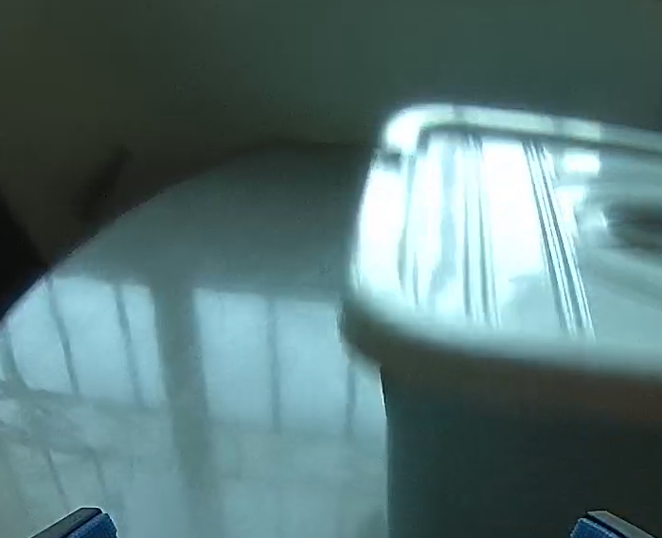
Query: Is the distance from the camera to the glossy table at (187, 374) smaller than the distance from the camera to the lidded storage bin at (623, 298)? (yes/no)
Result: No
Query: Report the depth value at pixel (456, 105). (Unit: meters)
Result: That's 0.797m.
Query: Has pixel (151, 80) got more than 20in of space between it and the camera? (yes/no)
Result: Yes
